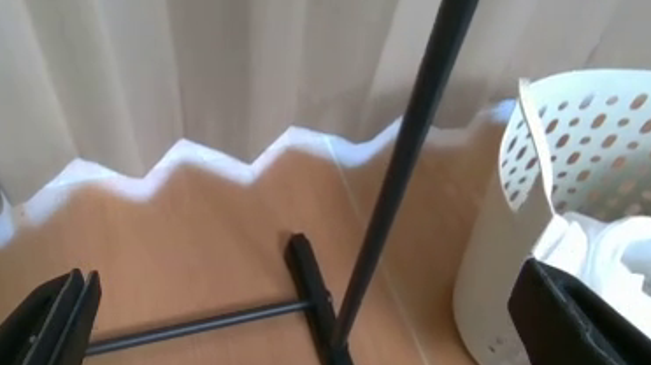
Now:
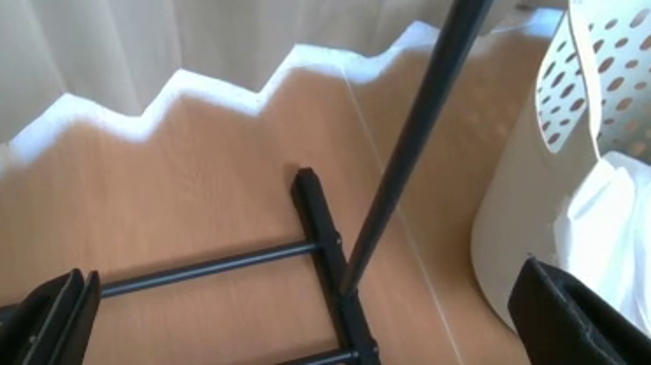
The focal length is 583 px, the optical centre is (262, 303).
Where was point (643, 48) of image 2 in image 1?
[593, 126]
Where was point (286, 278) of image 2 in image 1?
[281, 334]
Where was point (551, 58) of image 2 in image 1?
[512, 135]
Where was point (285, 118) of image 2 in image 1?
[278, 190]
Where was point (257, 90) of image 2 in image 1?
[250, 161]
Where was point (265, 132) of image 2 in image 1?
[260, 200]
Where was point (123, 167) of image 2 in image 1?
[129, 233]
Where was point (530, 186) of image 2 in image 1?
[500, 243]
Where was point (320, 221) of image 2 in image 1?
[311, 281]
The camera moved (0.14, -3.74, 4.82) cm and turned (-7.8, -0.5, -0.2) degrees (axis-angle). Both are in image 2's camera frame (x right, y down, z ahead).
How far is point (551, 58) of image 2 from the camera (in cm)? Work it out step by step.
Same point in image 1: (512, 135)
Lens distortion: small
Corrected for the turn = (512, 135) rotated by (7.8, 0.5, 0.2) degrees = (532, 45)
Parallax in x = 532 - 551 = -19 px
Pixels from centre = 532 - 262 = 270 px
Depth = (focal length · move right - pixels from centre · move ahead) / parallax = (583 · 0.14 - 270 · 4.82) / (-19) = (81.62 - 1301.4) / (-19) = -1219.78 / (-19) = 64.2 cm
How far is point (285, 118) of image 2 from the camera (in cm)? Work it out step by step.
Same point in image 1: (278, 190)
Lens distortion: small
Corrected for the turn = (278, 190) rotated by (7.8, 0.5, 0.2) degrees = (284, 105)
Parallax in y = 105 - 118 = -13 px
Pixels from centre = 105 - 303 = -198 px
Depth = (focal length · move down - pixels from centre · move ahead) / parallax = (583 · (-3.74) - (-198) · 4.82) / (-13) = (-2180.42 - (-954.36)) / (-13) = -1226.06 / (-13) = 94.3 cm
